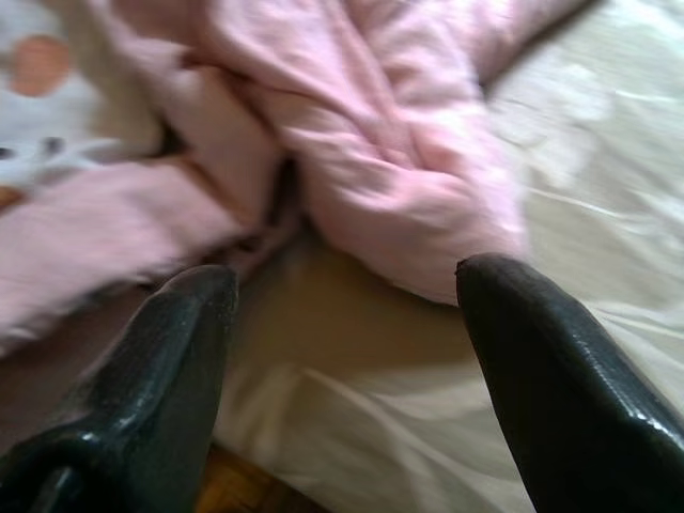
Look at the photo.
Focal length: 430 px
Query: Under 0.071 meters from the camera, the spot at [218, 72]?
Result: No.
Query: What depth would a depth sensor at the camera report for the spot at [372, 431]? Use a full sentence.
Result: The depth of the spot at [372, 431] is 0.176 meters.
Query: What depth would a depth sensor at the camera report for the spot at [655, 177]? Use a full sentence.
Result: From the lens, the spot at [655, 177] is about 0.202 meters away.
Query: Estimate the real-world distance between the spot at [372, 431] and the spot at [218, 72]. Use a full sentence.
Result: A straight line from the spot at [372, 431] to the spot at [218, 72] would be 0.156 meters long.
